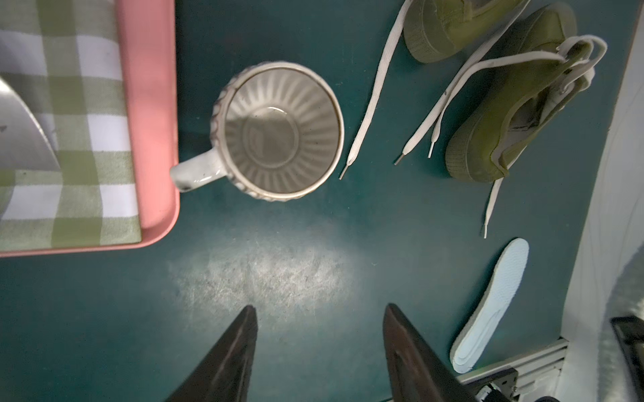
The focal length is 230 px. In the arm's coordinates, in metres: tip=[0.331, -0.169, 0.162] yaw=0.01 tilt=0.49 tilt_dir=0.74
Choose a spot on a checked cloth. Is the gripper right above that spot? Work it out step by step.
Checked cloth: pixel (87, 104)
Spot straight below the gripper: (265, 225)
Error right in the image ≈ -0.122 m
Error up in the image ≈ 0.100 m
Image right, in the arm's axes = (cos(yaw), sin(yaw)) = (cos(0.01), sin(0.01)) = (1.000, 0.010)
Image up, in the arm's axes = (-sin(yaw), cos(yaw)) = (-0.010, 1.000)
Move = error right × image right + error up × image up = -0.122 × (1.000, 0.010) + 0.100 × (-0.010, 1.000) = (-0.123, 0.099) m
Goal = tip + move = (0.331, -0.169) + (-0.123, 0.099) = (0.208, -0.070) m
Distance to move = √((-0.123)² + 0.099²) = 0.158 m
Lined up (within 0.02 m)? 0.158 ≥ 0.02, so no
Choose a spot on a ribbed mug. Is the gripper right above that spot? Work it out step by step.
Ribbed mug: pixel (278, 129)
Spot straight below the gripper: (265, 225)
Error right in the image ≈ 0.014 m
Error up in the image ≈ 0.090 m
Image right, in the arm's axes = (cos(yaw), sin(yaw)) = (cos(0.01), sin(0.01)) = (1.000, 0.010)
Image up, in the arm's axes = (-sin(yaw), cos(yaw)) = (-0.010, 1.000)
Move = error right × image right + error up × image up = 0.014 × (1.000, 0.010) + 0.090 × (-0.010, 1.000) = (0.013, 0.090) m
Goal = tip + move = (0.331, -0.169) + (0.013, 0.090) = (0.344, -0.079) m
Distance to move = √(0.013² + 0.090²) = 0.091 m
Lined up (within 0.02 m)? 0.091 ≥ 0.02, so no
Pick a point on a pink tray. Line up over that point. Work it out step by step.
Pink tray: pixel (153, 104)
Spot straight below the gripper: (265, 225)
Error right in the image ≈ -0.085 m
Error up in the image ≈ 0.105 m
Image right, in the arm's axes = (cos(yaw), sin(yaw)) = (cos(0.01), sin(0.01)) = (1.000, 0.010)
Image up, in the arm's axes = (-sin(yaw), cos(yaw)) = (-0.010, 1.000)
Move = error right × image right + error up × image up = -0.085 × (1.000, 0.010) + 0.105 × (-0.010, 1.000) = (-0.086, 0.104) m
Goal = tip + move = (0.331, -0.169) + (-0.086, 0.104) = (0.245, -0.065) m
Distance to move = √((-0.086)² + 0.104²) = 0.135 m
Lined up before the move (within 0.02 m)? 0.135 ≥ 0.02, so no
